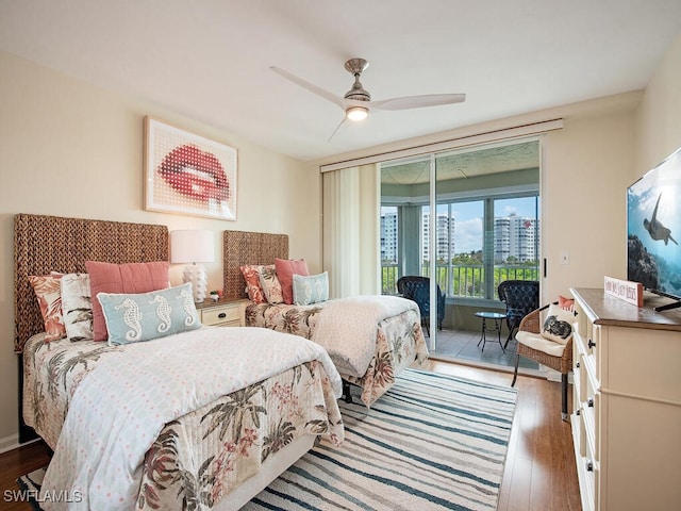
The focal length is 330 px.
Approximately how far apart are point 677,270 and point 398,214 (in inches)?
122

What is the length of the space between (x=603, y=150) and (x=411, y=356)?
2.63m

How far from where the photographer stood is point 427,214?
4.09m

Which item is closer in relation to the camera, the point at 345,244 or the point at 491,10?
the point at 491,10

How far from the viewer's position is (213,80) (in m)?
2.55

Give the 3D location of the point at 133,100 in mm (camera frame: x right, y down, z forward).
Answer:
(-1797, -1344, 2842)

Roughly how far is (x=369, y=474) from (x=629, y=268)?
2081 mm

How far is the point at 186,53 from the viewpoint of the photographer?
86.8 inches

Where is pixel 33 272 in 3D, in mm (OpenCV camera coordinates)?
(-2099, 113, 2238)

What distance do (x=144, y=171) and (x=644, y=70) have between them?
4.08 meters

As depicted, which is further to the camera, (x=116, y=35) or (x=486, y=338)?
(x=486, y=338)

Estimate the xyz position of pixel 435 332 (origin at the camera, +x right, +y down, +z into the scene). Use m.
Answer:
(1.17, 0.95, 4.04)

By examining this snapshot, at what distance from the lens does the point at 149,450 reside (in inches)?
44.1

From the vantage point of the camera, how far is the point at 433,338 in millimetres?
4031

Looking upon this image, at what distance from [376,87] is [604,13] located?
4.78 feet

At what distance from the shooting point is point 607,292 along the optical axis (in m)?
2.13

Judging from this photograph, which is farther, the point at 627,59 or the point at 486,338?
the point at 486,338

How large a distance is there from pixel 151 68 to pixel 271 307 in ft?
7.26

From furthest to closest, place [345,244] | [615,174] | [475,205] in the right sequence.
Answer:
[345,244] → [475,205] → [615,174]

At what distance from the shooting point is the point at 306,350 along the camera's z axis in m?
1.84

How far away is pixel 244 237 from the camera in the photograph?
12.7ft

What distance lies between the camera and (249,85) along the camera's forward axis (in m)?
2.64

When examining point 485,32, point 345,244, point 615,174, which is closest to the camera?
point 485,32
